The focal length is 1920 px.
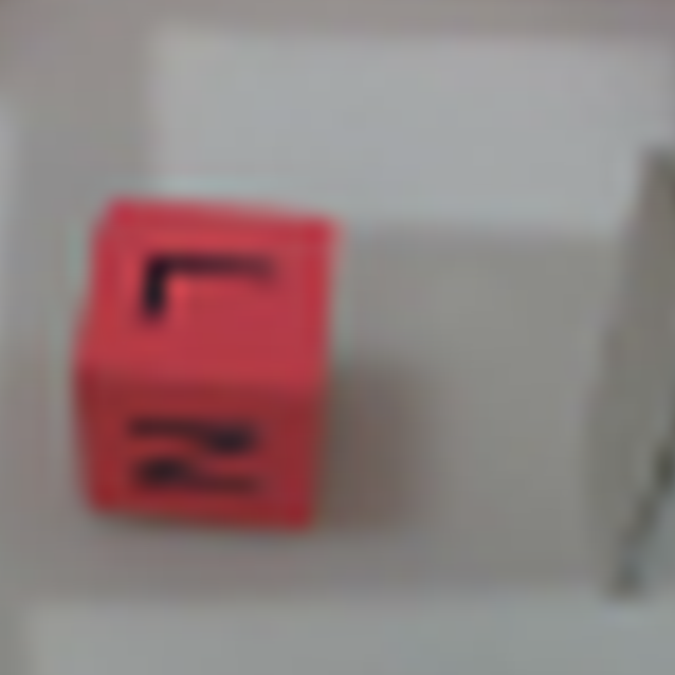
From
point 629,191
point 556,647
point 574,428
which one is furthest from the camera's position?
point 629,191

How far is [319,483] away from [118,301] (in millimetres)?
40

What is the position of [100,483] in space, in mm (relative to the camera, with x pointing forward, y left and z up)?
(282, 35, -22)

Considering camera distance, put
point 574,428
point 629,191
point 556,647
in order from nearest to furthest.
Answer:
point 556,647, point 574,428, point 629,191

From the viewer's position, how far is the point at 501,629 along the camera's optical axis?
0.919ft

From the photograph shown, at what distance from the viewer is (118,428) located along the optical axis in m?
0.273

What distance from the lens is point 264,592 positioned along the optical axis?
282 mm

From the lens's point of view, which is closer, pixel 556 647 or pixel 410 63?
pixel 556 647

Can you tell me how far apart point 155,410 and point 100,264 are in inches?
0.93

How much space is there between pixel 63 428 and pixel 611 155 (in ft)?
0.374

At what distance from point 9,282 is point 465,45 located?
103mm

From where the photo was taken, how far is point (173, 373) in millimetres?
265

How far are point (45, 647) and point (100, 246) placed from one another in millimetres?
59

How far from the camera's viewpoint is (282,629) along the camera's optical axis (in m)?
0.277

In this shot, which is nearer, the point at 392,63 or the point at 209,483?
the point at 209,483

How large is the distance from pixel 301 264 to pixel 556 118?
9.3 cm

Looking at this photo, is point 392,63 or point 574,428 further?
point 392,63

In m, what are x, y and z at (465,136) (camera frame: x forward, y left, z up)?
(0.351, -0.023, 0.036)

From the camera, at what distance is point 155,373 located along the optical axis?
26.5cm

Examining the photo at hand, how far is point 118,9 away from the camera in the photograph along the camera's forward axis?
368mm

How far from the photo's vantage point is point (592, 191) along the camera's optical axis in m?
0.343

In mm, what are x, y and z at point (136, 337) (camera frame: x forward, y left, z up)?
(269, 28, 0)

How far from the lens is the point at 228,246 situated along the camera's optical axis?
0.281 meters
